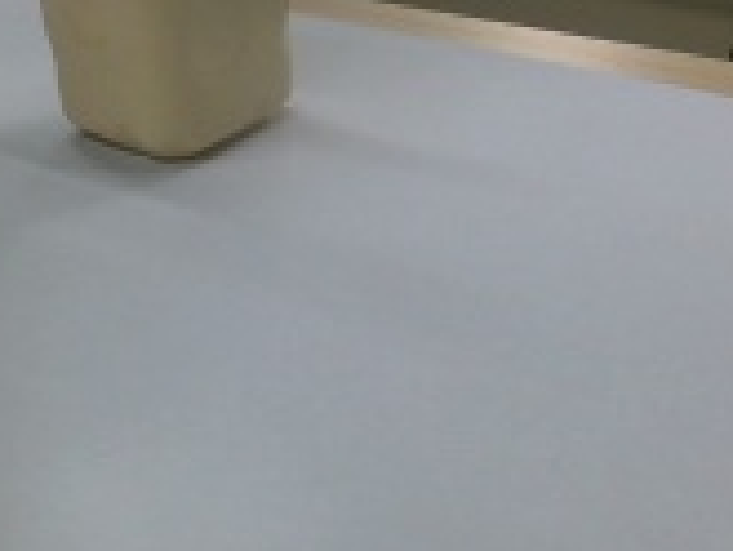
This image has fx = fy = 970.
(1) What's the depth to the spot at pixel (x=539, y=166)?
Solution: 37.2 centimeters.
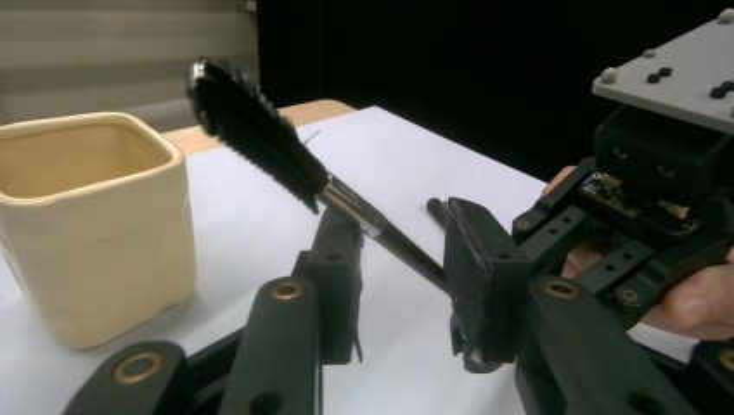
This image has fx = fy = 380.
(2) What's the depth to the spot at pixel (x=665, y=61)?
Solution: 15.7 centimeters.
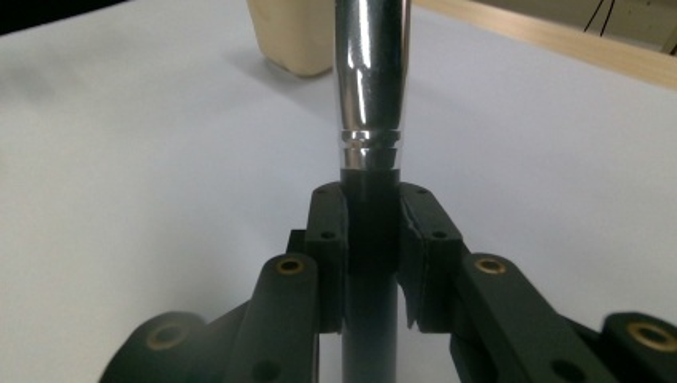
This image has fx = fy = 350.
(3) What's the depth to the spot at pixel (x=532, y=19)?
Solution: 38.3 centimeters.
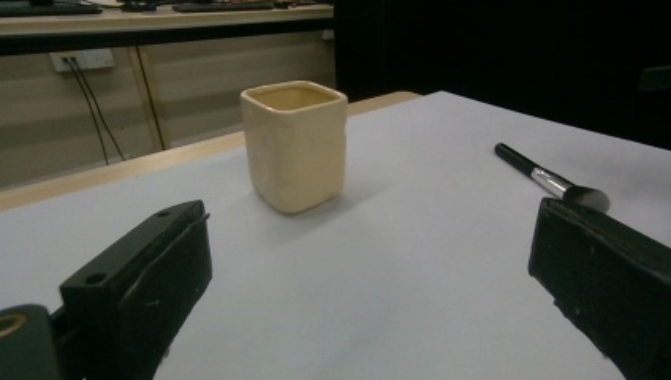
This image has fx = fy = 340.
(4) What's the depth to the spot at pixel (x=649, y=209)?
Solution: 36.4 centimeters.
